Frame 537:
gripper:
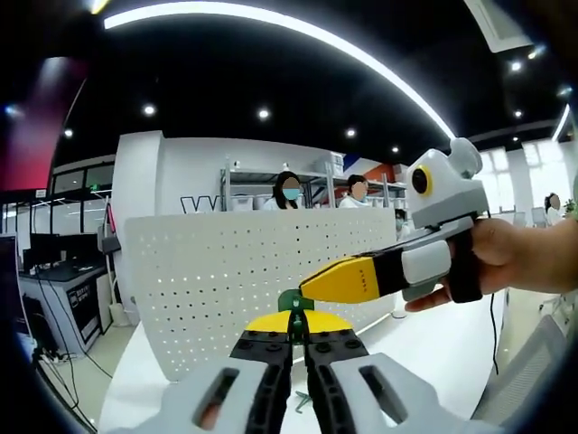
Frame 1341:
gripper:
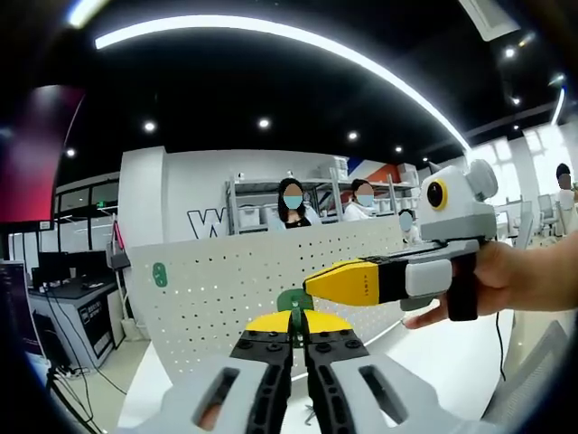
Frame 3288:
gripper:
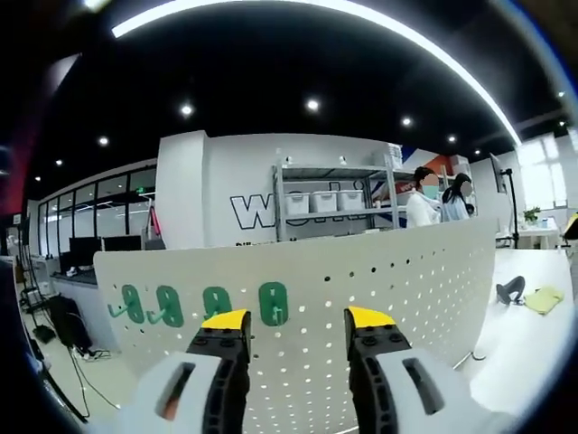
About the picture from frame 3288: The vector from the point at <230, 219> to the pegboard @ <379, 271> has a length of 97.6 inches.
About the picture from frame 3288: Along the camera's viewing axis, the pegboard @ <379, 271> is 7.1 inches out.
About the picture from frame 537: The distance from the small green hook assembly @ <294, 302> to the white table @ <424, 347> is 18.5 inches.
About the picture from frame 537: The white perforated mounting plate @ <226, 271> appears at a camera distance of 12.9 inches.
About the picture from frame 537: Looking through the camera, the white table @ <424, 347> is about 12.5 inches away.
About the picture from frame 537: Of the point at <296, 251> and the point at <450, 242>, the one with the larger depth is the point at <296, 251>.
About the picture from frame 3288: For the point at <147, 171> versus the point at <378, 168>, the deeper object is the point at <147, 171>.
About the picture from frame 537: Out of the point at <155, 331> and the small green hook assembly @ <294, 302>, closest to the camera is the small green hook assembly @ <294, 302>.
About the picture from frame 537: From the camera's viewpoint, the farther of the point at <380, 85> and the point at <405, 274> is the point at <380, 85>.
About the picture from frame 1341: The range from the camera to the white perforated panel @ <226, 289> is 12.7 inches.
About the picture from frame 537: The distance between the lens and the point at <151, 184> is 75.6 inches.
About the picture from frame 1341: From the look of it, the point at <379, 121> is 116.2 inches from the camera.
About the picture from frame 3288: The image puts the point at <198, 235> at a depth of 83.9 inches.
